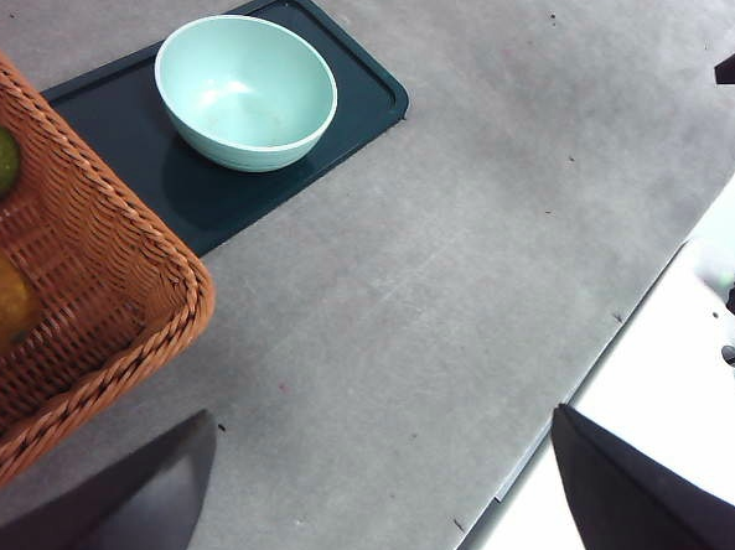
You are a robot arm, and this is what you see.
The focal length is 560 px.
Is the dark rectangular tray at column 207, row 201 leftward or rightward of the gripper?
Left

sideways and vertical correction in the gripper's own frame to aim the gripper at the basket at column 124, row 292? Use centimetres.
Left: 16.1 cm; down: 5.2 cm

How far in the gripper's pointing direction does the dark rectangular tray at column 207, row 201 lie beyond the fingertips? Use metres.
About 0.291 m

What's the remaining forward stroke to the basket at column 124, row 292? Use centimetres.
About 21.7 cm

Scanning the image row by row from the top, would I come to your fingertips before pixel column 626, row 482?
Yes

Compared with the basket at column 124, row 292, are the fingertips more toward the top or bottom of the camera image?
Bottom

